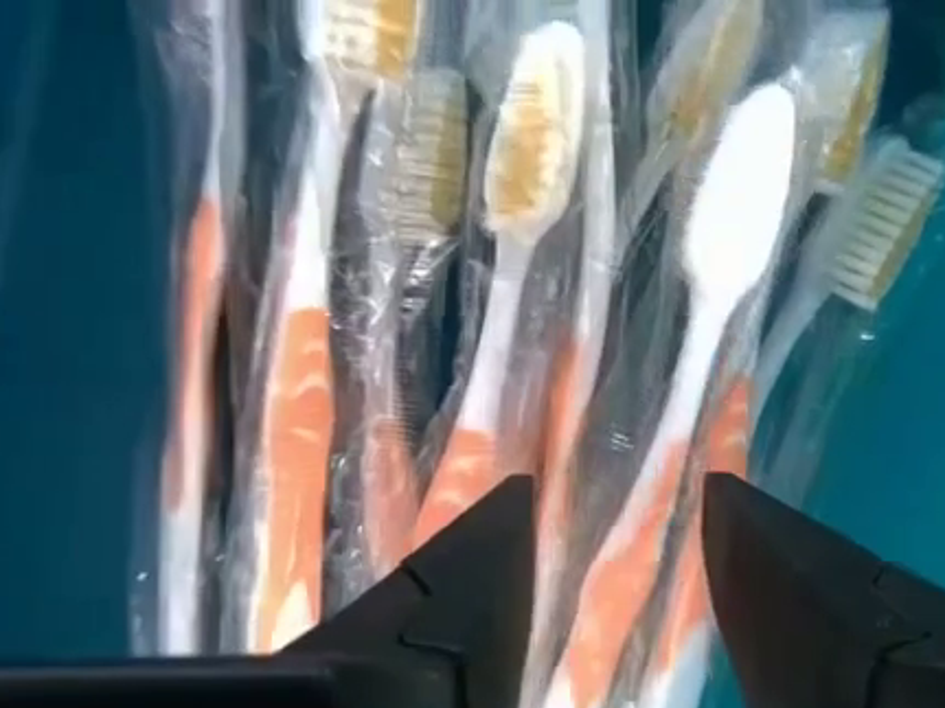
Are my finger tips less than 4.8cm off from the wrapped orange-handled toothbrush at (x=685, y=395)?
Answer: Yep
